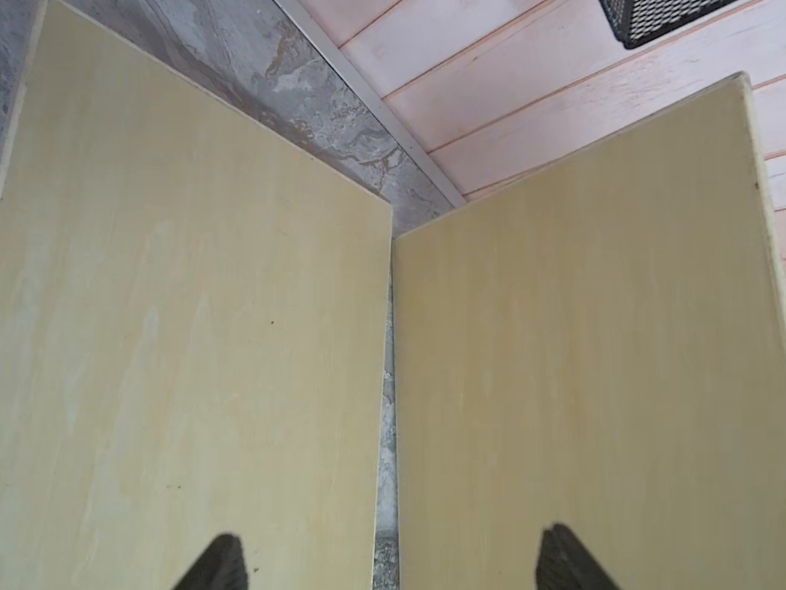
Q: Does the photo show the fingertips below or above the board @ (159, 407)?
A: below
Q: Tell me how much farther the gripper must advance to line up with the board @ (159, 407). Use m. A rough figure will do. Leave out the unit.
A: 0.14
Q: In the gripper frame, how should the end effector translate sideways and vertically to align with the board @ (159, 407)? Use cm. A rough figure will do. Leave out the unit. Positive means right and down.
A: -12, 9
